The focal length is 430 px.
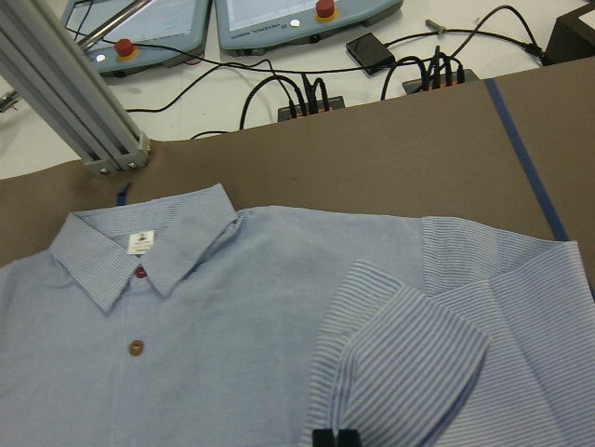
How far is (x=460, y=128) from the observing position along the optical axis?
0.42 metres

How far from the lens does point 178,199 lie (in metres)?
0.44

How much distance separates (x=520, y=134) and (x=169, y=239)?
34.7 cm

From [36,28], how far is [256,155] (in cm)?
21.5

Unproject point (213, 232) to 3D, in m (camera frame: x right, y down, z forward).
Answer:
(-0.080, 0.010, 0.402)

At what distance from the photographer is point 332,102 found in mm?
584

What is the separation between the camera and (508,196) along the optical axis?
376 millimetres

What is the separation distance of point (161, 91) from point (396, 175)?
46.4cm

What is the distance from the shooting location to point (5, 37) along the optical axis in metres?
0.33

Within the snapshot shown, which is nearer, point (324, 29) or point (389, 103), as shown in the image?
point (389, 103)

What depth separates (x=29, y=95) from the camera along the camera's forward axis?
1.245 feet

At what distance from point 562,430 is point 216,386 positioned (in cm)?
24.0

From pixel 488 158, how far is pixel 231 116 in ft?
1.25

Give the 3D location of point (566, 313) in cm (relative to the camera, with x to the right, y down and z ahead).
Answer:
(18.0, 6.1, 28.9)

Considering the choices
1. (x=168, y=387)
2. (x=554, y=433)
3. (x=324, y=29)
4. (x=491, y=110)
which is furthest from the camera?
(x=324, y=29)

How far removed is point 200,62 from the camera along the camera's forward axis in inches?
28.36

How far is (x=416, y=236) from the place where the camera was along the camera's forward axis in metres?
0.37

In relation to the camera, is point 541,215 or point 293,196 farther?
point 293,196

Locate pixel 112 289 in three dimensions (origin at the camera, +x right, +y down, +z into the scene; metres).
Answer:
(-0.172, 0.062, 0.399)

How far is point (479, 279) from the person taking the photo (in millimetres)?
344

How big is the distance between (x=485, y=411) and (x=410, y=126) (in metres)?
0.27

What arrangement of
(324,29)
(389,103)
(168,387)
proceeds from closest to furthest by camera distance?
(168,387), (389,103), (324,29)
